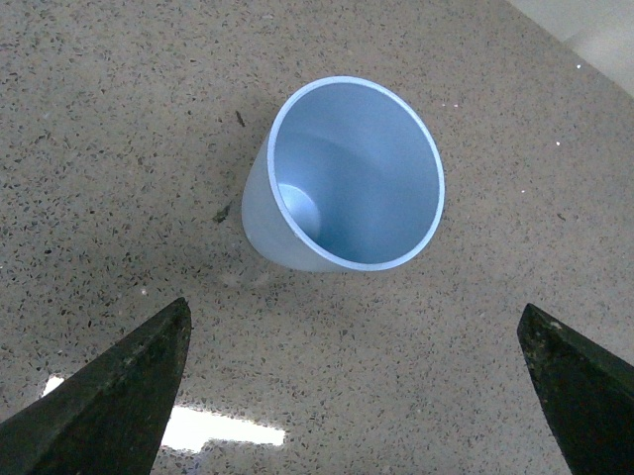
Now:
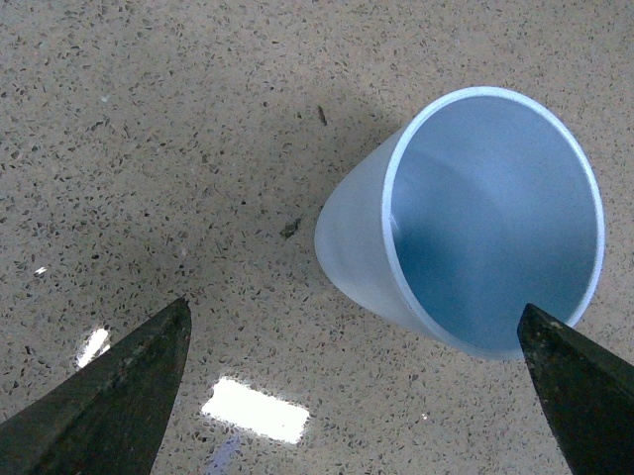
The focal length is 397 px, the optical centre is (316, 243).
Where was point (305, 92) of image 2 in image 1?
[223, 100]
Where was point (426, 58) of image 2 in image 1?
[325, 67]
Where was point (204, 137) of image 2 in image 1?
[138, 143]
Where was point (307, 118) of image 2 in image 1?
[227, 121]
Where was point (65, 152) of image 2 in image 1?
[12, 164]
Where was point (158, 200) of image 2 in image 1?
[102, 199]
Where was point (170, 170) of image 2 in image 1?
[110, 173]
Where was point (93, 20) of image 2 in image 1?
[28, 50]
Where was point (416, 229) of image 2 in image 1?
[328, 204]
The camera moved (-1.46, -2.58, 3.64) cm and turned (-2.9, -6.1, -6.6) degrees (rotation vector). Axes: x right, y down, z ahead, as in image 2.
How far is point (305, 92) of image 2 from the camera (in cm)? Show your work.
Same point in image 1: (223, 100)
Lens distortion: small
With the camera's turn undone = (223, 100) rotated by (2.9, 6.1, 6.6) degrees = (283, 72)
Shift in x = 283 − 305 = -22 px
Pixels from centre = 283 − 316 = -33 px
Depth = (focal length × move right − pixels from centre × move ahead) / shift = (397 × (-1.46) − (-33) × 3.64) / (-22) = (-579.62 − (-120.12)) / (-22) = -459.5 / (-22) = 20.9 cm
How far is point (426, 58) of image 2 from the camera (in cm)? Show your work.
Same point in image 1: (325, 67)
Lens distortion: small
With the camera's turn undone = (325, 67) rotated by (2.9, 6.1, 6.6) degrees = (390, 45)
Shift in x = 390 − 426 = -36 px
Pixels from centre = 390 − 316 = 74 px
Depth = (focal length × move right − pixels from centre × move ahead) / shift = (397 × (-1.46) − 74 × 3.64) / (-36) = (-579.62 − 269.36) / (-36) = -848.98 / (-36) = 23.6 cm
